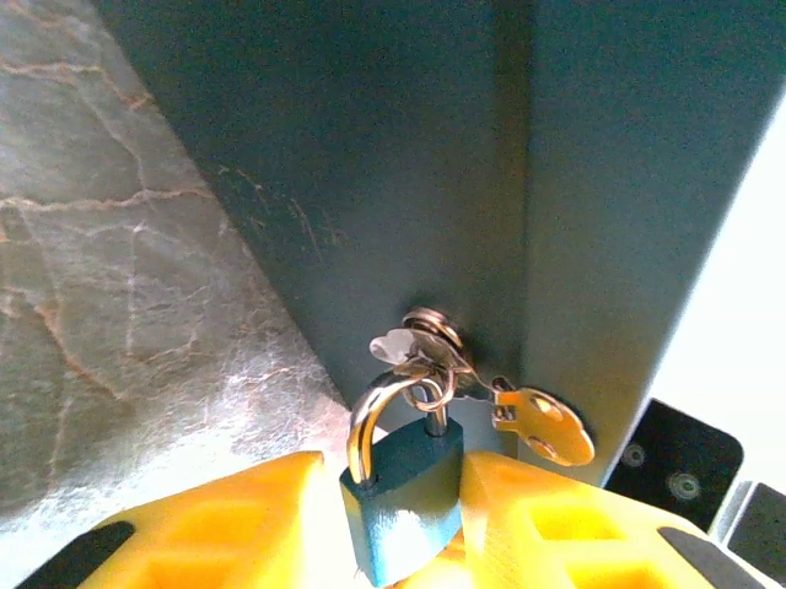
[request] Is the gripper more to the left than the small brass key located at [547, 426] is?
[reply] yes
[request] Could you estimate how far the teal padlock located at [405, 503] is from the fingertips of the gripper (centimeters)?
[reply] around 0.8 cm
